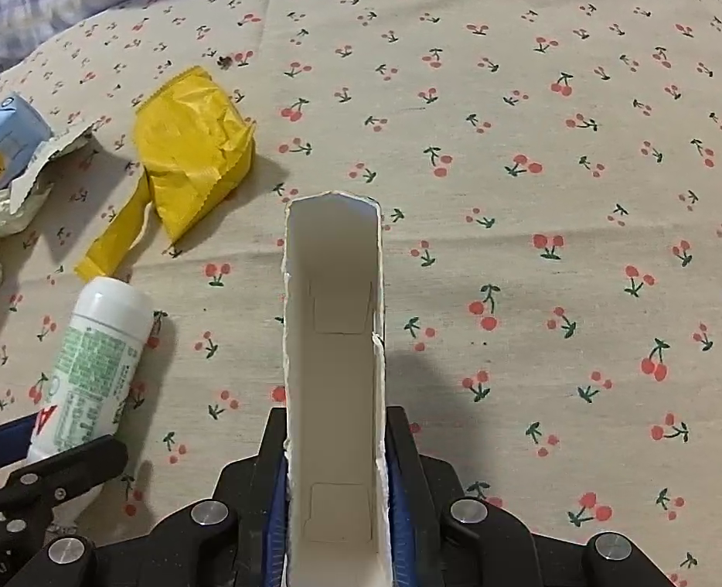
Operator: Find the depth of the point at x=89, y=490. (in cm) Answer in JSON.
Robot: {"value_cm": 15.5}
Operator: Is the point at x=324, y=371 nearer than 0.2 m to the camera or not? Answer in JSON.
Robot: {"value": true}
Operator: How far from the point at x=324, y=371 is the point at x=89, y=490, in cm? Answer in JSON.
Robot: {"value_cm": 13.1}
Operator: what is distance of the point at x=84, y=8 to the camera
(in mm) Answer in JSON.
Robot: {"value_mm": 381}
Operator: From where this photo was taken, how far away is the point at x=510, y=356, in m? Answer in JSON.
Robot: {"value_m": 0.181}
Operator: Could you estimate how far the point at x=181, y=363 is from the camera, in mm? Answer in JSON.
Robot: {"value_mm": 202}
